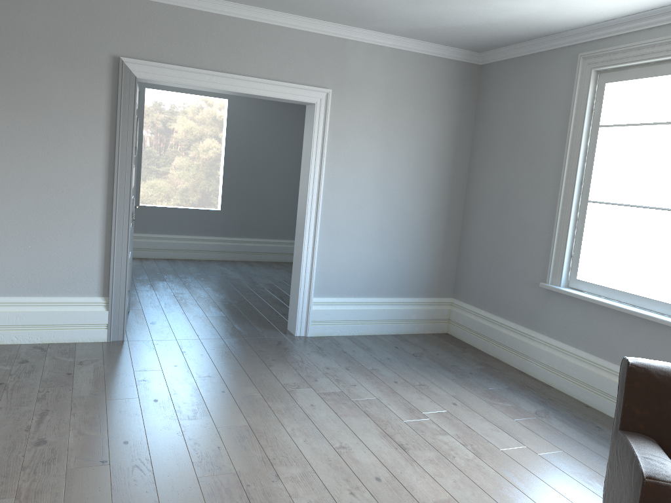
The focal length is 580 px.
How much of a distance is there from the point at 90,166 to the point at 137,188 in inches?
161

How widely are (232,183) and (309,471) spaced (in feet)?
21.4

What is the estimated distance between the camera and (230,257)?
29.6ft

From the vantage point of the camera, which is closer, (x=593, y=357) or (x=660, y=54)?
(x=660, y=54)

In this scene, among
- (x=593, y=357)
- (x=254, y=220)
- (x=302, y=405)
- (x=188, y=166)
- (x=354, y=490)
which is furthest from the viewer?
(x=188, y=166)

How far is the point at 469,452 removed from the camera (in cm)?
328

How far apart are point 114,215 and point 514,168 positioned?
3.36 m

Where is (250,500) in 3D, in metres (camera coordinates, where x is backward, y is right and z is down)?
(-2.62, -0.38, 1.14)

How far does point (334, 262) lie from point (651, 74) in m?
2.87

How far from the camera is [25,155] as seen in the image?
4234mm

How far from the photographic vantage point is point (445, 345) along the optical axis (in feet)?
17.8

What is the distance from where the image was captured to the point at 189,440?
312 centimetres

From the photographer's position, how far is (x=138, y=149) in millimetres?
8299

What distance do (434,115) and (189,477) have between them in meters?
3.95

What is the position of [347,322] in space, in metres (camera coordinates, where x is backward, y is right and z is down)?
(-5.43, 0.11, 0.70)

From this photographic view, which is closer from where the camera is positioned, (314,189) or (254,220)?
(314,189)

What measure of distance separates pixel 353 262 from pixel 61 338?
2521 mm

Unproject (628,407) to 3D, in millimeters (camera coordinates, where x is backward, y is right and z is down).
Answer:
(-2526, 1272, 696)

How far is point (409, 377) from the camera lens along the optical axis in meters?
4.44

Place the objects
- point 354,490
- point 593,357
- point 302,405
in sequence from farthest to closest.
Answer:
point 593,357
point 302,405
point 354,490

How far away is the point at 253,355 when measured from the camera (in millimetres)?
4619

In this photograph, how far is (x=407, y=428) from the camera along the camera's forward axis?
11.6ft

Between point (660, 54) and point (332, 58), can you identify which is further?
point (332, 58)
